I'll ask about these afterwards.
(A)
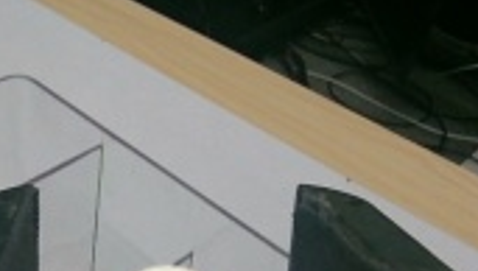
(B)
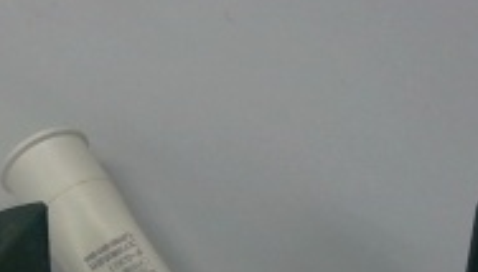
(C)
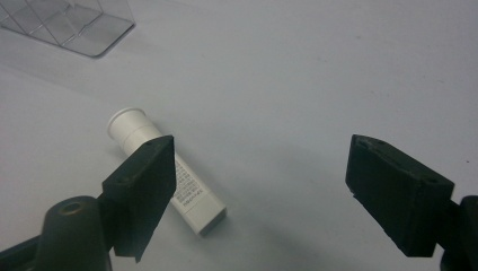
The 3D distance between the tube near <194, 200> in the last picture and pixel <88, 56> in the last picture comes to 177 millimeters.
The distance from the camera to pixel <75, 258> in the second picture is 127 millimeters.
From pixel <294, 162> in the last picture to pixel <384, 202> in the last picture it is 84 millimeters.
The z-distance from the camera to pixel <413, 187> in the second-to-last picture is 176 millimeters.
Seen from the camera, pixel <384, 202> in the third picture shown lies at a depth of 77 millimeters.
